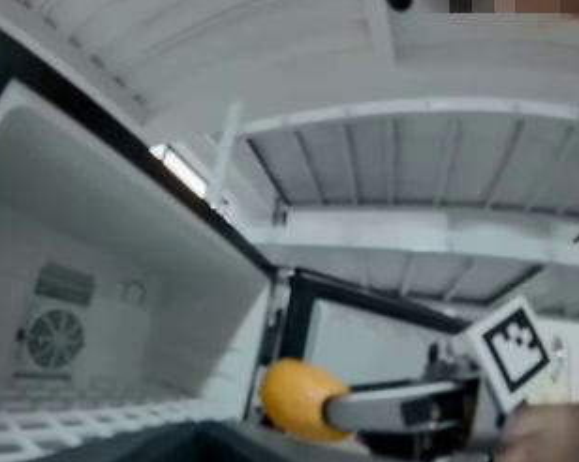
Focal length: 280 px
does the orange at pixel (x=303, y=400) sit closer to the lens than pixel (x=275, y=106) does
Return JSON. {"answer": true}
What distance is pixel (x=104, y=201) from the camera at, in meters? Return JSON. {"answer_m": 0.203}
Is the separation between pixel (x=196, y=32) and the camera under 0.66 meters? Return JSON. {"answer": false}
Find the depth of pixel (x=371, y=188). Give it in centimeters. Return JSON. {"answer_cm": 130.1}
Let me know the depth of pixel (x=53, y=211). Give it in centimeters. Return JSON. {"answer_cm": 22.1}
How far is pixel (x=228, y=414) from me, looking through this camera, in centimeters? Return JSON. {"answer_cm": 32.0}
